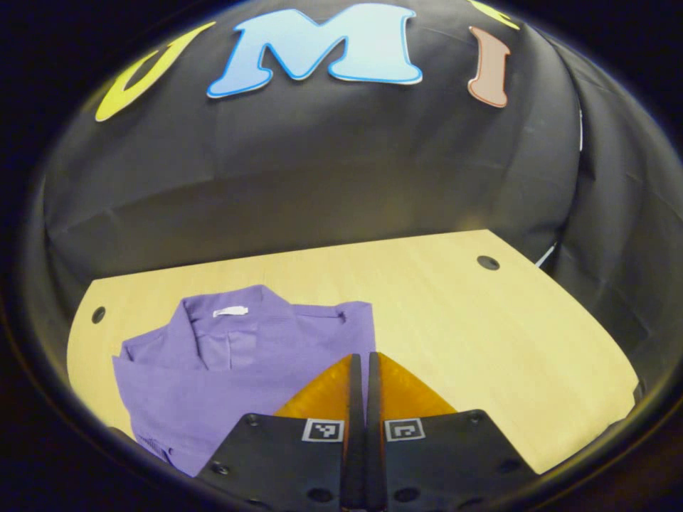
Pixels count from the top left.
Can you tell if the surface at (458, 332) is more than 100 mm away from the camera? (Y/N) Y
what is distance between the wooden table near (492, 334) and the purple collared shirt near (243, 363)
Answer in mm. Looks like 323 mm.
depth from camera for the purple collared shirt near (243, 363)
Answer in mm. Roughly 223 mm.
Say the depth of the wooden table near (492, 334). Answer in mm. The depth is 242 mm.
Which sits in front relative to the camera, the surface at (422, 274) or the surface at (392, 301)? The surface at (392, 301) is nearer.
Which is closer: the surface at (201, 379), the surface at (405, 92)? The surface at (201, 379).
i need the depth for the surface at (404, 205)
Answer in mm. It's roughly 423 mm from the lens.
